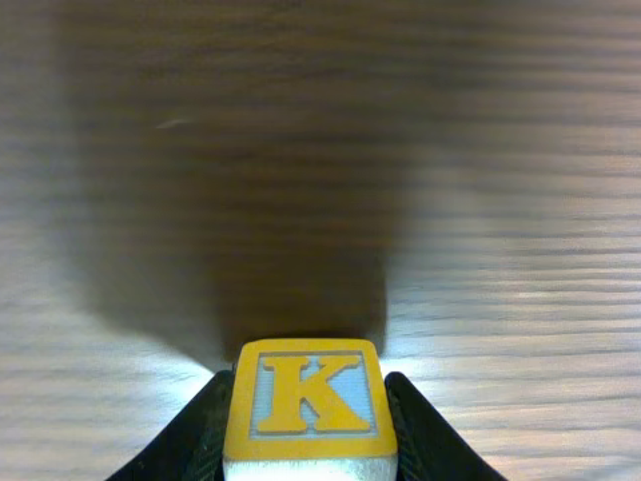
lens-to-spot at (x=586, y=309) distance ... 10.6 centimeters
the spot at (x=492, y=50) distance to camera ... 7.8 centimeters
Euclidean distance the spot at (x=347, y=329) to the spot at (x=258, y=143) ... 4.6 centimeters
the spot at (x=389, y=91) / the spot at (x=492, y=50) distance ... 2.0 centimeters
the spot at (x=347, y=329) camera depth ... 9.9 centimeters
